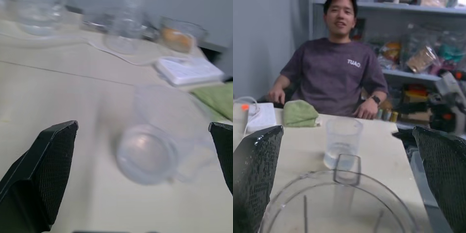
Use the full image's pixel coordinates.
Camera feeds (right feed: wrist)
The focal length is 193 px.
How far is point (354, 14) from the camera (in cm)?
95.7
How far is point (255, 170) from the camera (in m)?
0.067
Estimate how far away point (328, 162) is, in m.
0.480
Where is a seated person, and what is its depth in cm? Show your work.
Position in the image: (339, 72)
Edges: (302, 44), (387, 92)
Span in pixels = sqrt((387 - 302)^2 + (92 - 44)^2) = 98 px
Physical span: about 54.1 cm
Depth = focal length * physical span / span in pixels = 193 * 54.1 / 98 = 106.5 cm
